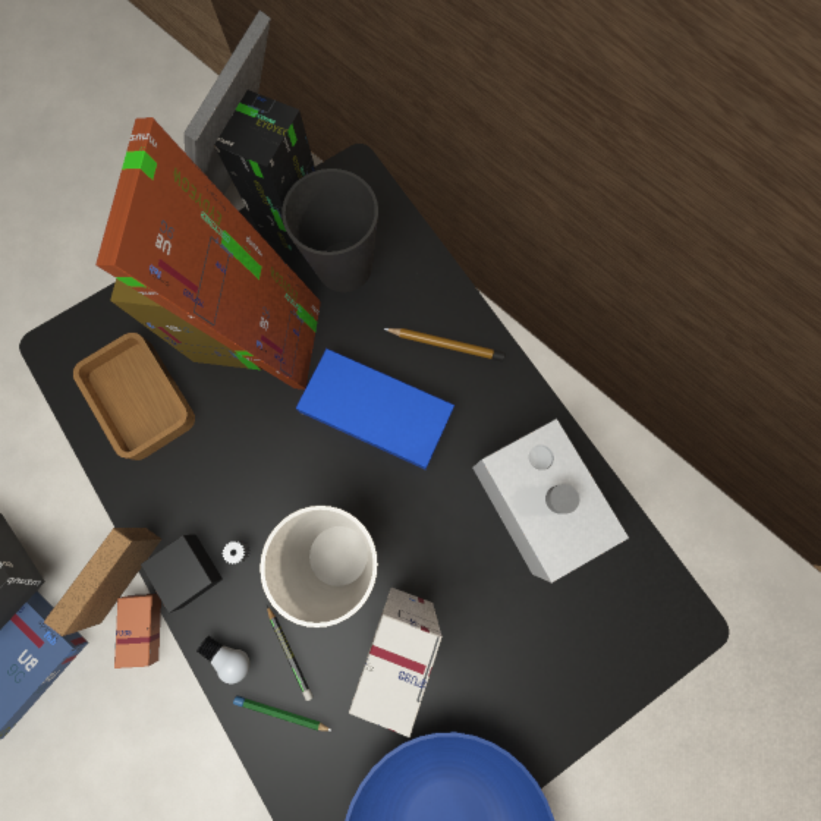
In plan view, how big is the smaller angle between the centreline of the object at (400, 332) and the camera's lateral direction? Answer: 14°.
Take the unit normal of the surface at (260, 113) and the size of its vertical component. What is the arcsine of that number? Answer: 90°.
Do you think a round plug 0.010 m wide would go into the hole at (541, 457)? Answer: Yes.
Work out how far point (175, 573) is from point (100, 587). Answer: 0.059 m.
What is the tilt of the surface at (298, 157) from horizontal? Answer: 90°.
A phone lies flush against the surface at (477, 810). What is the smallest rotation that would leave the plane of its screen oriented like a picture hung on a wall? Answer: 90°.
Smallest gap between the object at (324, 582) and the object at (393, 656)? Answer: 0.014 m.
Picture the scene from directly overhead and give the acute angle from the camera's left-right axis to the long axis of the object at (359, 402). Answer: 25°.
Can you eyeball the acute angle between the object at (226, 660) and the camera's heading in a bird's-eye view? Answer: 57°.
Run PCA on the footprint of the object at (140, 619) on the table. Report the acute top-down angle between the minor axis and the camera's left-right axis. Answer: 3°.
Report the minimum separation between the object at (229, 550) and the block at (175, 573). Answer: 0.016 m.
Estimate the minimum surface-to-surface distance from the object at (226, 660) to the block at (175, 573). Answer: 0.036 m.
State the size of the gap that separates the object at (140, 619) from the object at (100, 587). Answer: 0.006 m.
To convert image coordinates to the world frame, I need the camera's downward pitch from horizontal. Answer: 78°.
